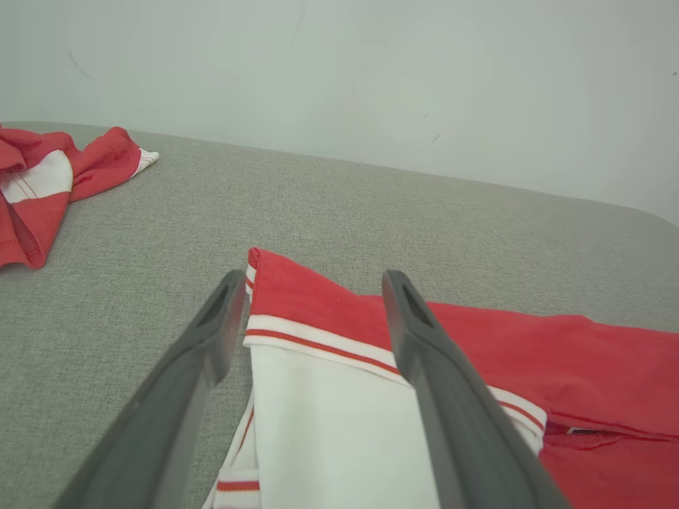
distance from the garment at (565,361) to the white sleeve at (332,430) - 16.2 cm
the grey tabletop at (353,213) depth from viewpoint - 32.1 cm
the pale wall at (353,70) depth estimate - 50.9 cm
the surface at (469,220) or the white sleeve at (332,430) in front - the white sleeve at (332,430)
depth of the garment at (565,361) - 23.1 cm
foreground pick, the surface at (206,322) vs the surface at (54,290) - the surface at (206,322)
